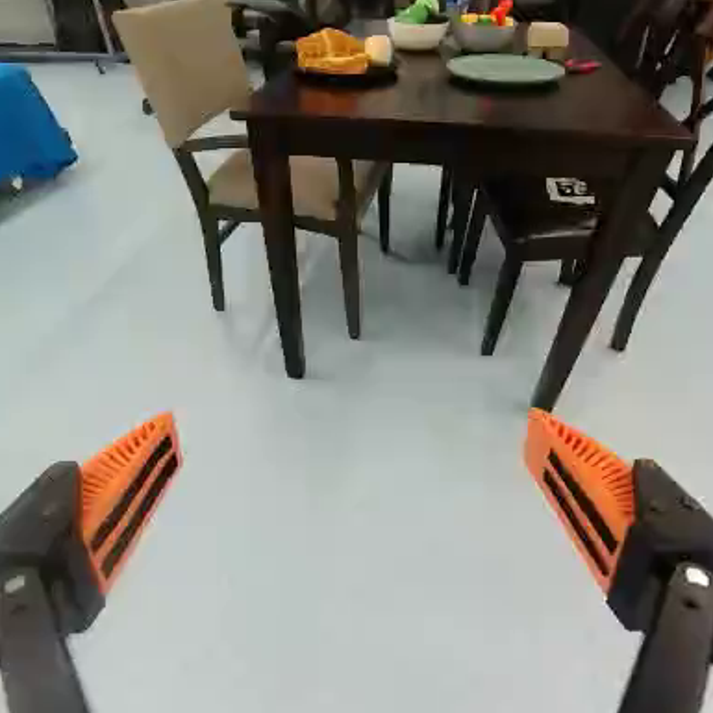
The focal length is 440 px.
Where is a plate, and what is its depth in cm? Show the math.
Position in the image: (497, 69)
Edge pixels: (449, 70), (563, 70)
Size in the image = 563 - 449 = 114 px
Real size ≈ 25.3 cm
Distance from the camera = focal length * real size / size in the image = 440 * 25.3 / 114 = 97.6 cm
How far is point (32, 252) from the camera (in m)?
1.76
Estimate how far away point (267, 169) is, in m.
0.85
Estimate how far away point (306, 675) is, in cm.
74.8
